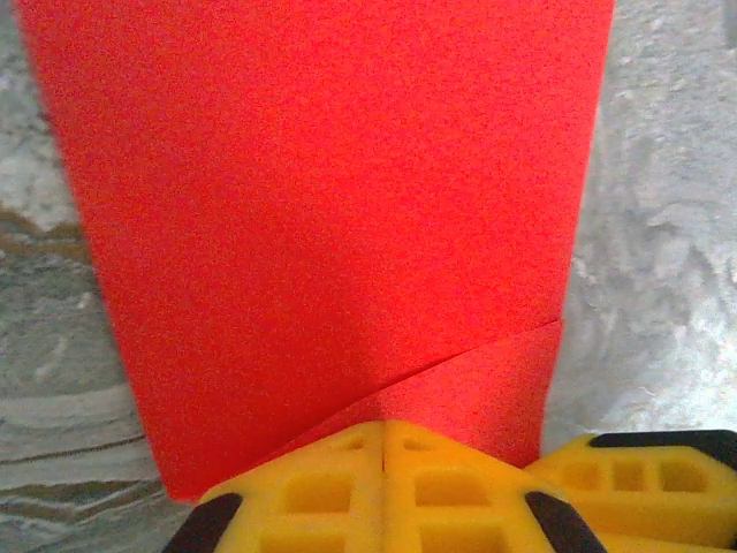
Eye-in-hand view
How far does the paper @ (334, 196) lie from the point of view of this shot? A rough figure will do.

I'd estimate 72 mm.

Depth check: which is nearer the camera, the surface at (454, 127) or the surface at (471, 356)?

I'd say the surface at (454, 127).

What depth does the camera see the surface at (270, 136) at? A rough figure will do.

It's roughly 64 mm from the lens.

